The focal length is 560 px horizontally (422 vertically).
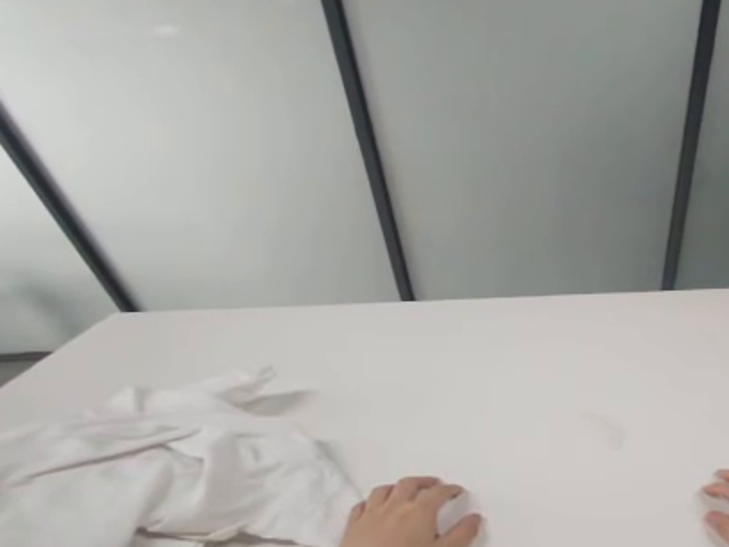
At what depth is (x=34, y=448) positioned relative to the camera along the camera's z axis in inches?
22.76

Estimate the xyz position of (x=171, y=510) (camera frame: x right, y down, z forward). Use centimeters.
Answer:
(-15.3, 24.5, 46.4)

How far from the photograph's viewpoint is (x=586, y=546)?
1.185ft

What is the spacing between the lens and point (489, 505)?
440mm

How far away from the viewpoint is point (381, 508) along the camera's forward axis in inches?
16.59

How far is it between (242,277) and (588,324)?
159.1 centimetres

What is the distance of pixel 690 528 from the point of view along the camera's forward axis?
1.149ft

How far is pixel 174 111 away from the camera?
2.018m

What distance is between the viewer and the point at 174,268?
2203mm

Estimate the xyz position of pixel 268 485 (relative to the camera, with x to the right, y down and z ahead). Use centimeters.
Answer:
(-8.7, 23.7, 48.8)

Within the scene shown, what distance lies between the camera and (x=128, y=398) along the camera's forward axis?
0.700m

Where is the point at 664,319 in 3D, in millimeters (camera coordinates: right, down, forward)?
(425, 67, 748)

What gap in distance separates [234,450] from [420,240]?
1.660 meters

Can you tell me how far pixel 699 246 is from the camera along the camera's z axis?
6.149 feet
